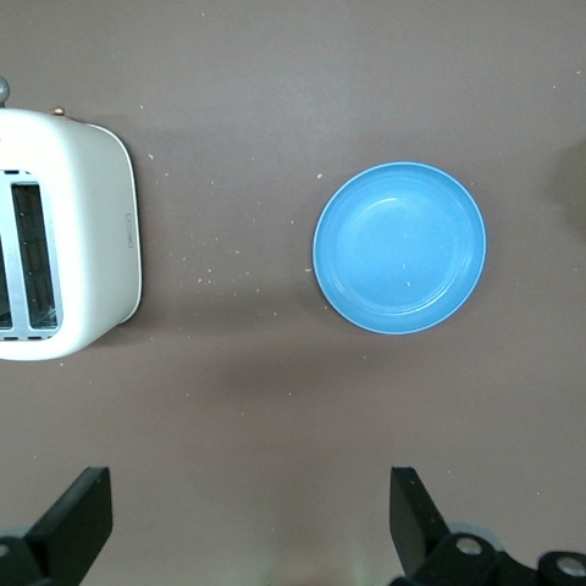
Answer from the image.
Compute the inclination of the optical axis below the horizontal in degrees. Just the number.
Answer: 78
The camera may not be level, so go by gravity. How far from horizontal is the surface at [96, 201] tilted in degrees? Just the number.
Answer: 87
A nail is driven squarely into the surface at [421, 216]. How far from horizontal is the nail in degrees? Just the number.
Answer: 87
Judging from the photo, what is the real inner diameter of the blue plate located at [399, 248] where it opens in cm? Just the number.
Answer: 18.6
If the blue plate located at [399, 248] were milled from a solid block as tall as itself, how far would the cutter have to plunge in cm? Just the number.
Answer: 1.3
